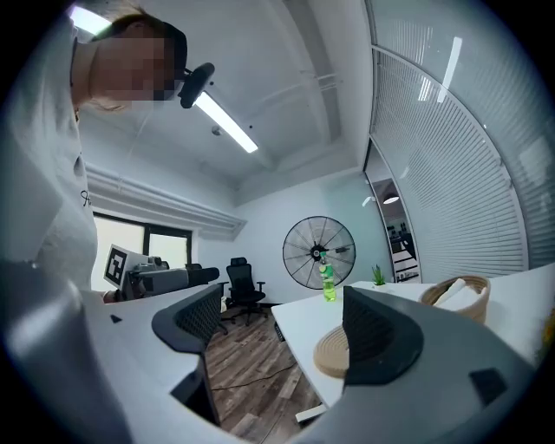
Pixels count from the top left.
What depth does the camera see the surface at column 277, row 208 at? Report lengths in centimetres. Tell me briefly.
The surface at column 277, row 208 sits 282 cm from the camera.
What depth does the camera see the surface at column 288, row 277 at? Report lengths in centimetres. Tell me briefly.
The surface at column 288, row 277 sits 242 cm from the camera.
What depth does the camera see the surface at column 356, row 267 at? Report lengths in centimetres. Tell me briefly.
The surface at column 356, row 267 sits 195 cm from the camera.
